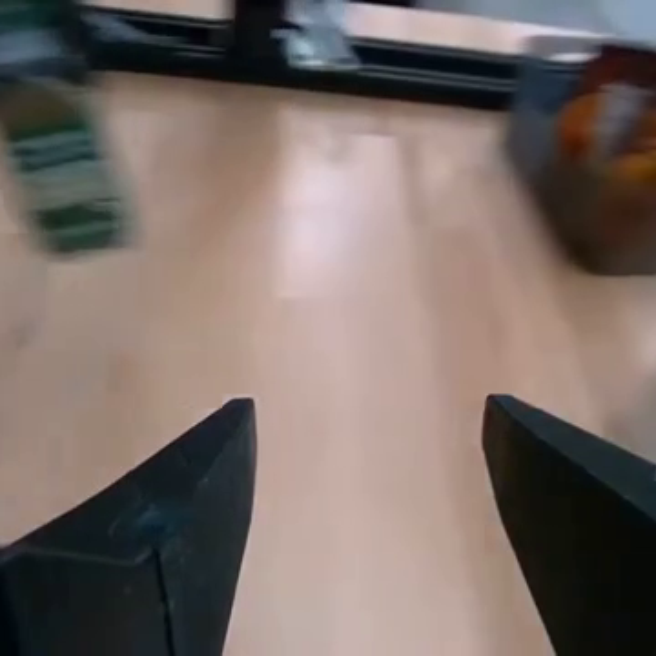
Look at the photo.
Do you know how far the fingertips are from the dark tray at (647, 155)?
about 348 mm
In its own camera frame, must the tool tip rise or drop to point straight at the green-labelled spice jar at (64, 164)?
up
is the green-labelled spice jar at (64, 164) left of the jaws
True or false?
true
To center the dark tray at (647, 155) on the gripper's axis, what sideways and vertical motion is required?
201 mm to the right and 26 mm up
